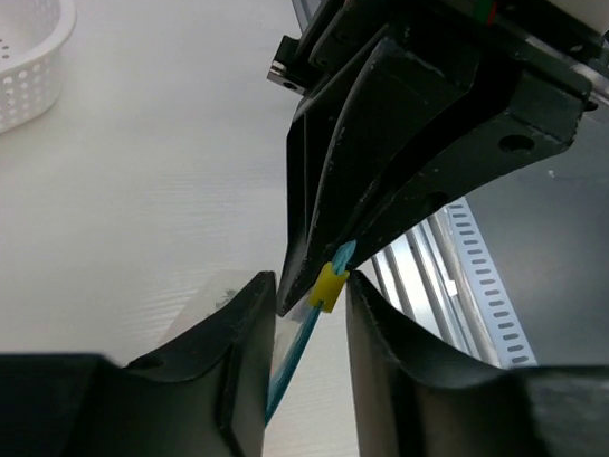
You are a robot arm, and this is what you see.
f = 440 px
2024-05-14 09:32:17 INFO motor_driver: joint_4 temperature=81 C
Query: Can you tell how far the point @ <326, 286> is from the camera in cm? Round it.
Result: 14 cm.
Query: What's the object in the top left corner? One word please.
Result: Basket
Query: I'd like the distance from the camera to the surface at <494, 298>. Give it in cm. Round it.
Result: 42 cm.
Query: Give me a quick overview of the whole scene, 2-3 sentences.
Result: Black gripper parts come in from the top right and the bottom of the frame, meeting around a blue strand with a yellow piece on it. Behind them is a plain white surface with a perforated white container at its edge. On the right, metal rails and a strip with slots run alongside a darker grey area.
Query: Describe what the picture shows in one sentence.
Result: A black gripper close to the camera is near a thin blue strand with a small yellow piece on it, above a white surface.
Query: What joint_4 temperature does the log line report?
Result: The log reports 81 C for joint_4.
